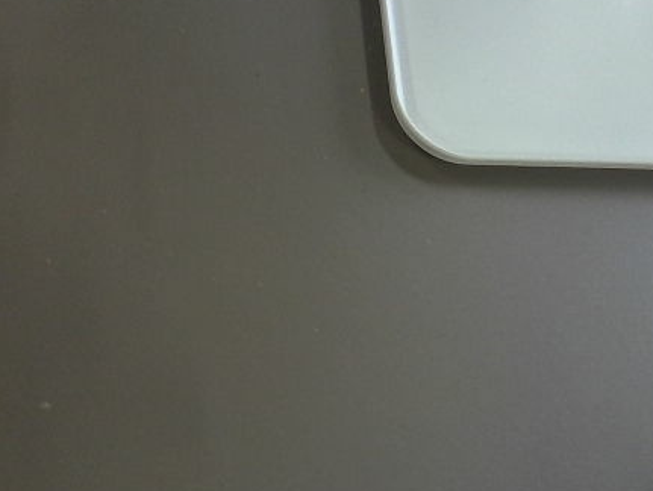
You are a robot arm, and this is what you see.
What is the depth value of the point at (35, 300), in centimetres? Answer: 28.3 cm.
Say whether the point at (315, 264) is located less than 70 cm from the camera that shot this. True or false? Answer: True.
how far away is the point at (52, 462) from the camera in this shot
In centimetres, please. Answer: 26.4 cm.
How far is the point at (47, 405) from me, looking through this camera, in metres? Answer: 0.271 m.
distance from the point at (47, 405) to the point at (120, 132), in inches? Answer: 4.7 in.
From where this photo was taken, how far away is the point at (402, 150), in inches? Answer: 13.4 in.
